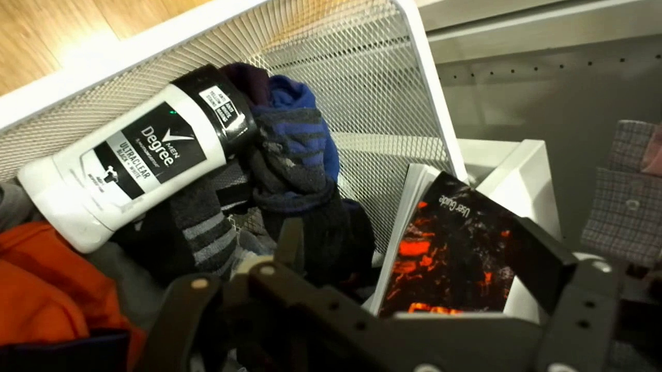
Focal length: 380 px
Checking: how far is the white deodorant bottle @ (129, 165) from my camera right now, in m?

approx. 0.251 metres

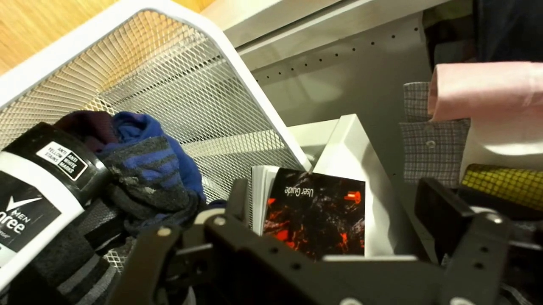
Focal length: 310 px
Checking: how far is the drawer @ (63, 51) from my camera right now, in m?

approx. 0.190 metres

